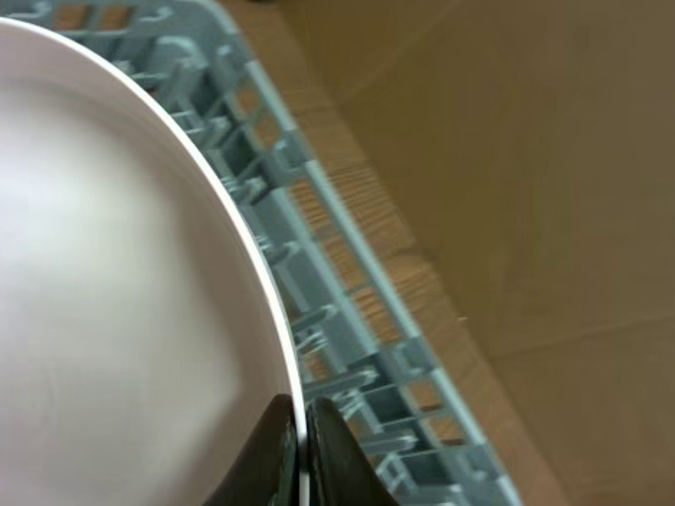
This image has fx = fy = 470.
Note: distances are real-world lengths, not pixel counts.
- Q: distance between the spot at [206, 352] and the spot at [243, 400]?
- Straight line: 1.3 cm.
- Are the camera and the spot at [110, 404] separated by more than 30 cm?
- No
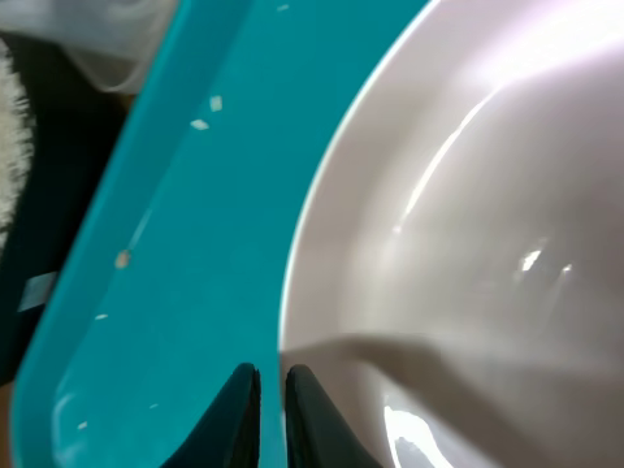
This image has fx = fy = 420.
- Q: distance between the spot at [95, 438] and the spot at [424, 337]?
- Straight line: 16.7 cm.
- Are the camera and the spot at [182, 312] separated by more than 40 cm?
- No
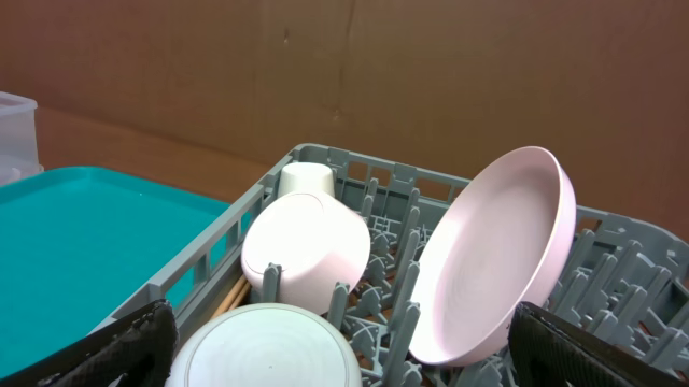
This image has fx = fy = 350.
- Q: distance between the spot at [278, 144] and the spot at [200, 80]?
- Straight line: 18.3 cm.
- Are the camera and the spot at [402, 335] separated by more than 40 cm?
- No
